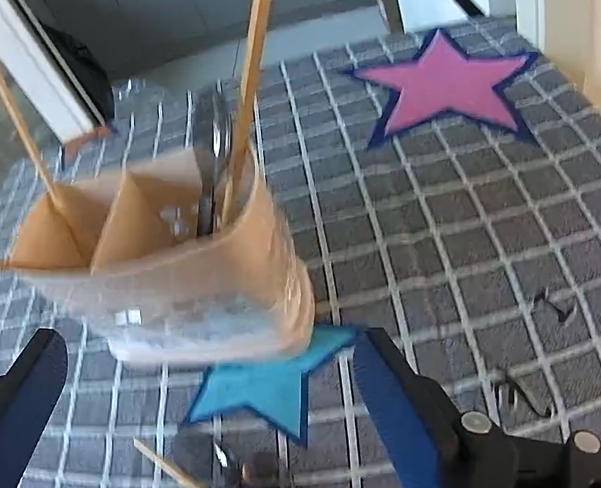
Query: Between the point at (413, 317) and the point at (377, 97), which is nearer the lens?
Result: The point at (413, 317).
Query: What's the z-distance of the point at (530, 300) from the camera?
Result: 10.4 inches.
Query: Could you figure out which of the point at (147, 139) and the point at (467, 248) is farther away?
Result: The point at (147, 139).
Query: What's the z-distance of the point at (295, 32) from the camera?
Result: 70.1 inches.
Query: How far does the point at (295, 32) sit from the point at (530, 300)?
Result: 71.3 inches.
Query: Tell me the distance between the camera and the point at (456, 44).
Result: 18.1 inches.
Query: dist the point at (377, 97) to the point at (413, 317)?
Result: 9.9 inches.
